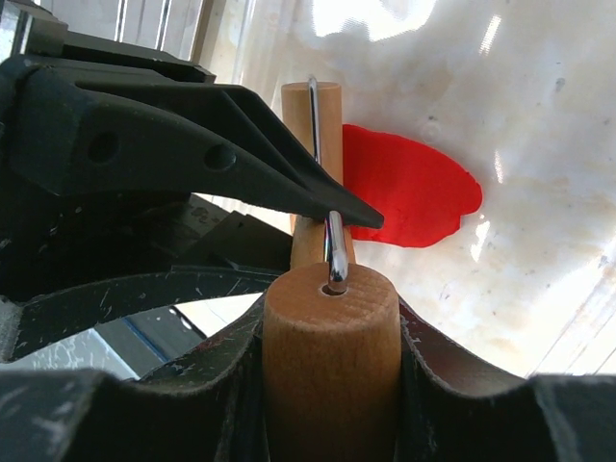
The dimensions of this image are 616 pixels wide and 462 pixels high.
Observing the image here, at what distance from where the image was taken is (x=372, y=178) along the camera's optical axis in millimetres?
239

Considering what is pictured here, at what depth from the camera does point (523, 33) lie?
0.178 metres

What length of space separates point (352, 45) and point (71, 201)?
0.551 ft

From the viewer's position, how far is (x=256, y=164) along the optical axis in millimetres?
127

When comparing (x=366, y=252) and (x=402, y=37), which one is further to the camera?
(x=366, y=252)

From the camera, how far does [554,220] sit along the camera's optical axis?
7.53 inches

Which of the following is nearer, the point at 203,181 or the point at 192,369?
the point at 192,369

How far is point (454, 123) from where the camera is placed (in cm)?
20.6

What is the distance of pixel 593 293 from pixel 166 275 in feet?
0.631

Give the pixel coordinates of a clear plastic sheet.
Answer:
[611, 241]

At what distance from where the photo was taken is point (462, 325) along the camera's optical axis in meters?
0.235

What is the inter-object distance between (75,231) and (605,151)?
0.676 ft

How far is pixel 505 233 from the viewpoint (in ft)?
0.677

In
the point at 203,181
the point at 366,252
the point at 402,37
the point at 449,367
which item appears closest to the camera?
the point at 449,367

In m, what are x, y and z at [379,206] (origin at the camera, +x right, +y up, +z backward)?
(0.042, 0.014, -0.240)

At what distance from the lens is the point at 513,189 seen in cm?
19.8

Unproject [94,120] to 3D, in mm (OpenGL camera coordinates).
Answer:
(-42, 22, -87)

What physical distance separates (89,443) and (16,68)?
79 millimetres
